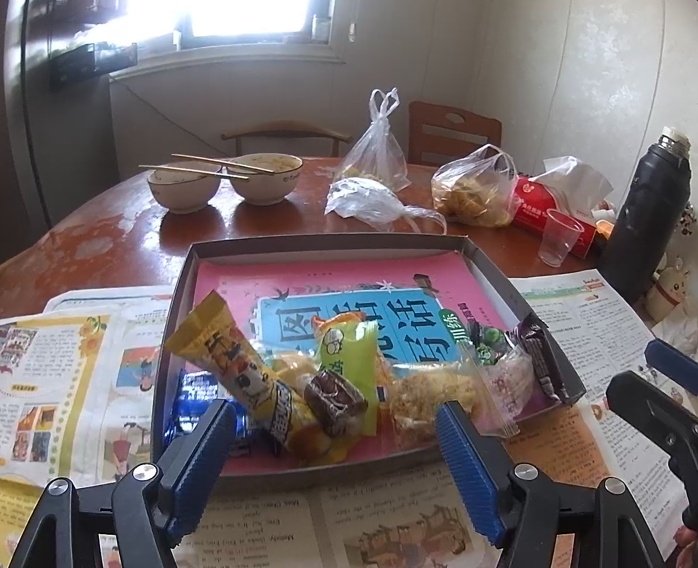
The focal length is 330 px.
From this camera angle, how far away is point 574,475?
181 mm

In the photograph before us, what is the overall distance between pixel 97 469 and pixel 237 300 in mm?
184

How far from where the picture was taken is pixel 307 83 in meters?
1.122

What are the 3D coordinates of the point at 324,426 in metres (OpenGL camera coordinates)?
(-0.013, -0.074, -0.161)

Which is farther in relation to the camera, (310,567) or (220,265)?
(220,265)

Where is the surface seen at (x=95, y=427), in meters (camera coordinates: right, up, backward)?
(-0.182, -0.097, -0.168)

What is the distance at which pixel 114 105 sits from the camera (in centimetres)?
89.6

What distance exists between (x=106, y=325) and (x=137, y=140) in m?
1.156

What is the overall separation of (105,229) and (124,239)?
0.067 m

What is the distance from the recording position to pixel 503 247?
46.3 cm

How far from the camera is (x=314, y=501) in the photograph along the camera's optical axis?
16.3 cm

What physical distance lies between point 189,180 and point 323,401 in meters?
0.362

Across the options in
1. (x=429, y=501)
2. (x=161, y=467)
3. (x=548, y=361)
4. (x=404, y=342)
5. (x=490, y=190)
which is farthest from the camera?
(x=490, y=190)

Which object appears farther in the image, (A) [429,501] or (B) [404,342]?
(B) [404,342]

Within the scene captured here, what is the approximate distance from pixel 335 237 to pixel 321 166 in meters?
0.384

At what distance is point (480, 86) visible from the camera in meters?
1.219

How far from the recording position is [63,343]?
0.219 metres

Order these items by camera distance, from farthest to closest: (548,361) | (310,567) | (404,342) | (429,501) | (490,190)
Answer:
(490,190) > (404,342) > (548,361) > (429,501) > (310,567)

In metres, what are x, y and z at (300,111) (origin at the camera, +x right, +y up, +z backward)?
(-0.188, 0.691, -1.184)

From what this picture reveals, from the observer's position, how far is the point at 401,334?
27.2cm

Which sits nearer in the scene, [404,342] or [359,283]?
[404,342]

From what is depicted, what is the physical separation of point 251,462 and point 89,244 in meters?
0.396

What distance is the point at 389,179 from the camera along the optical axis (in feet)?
1.705
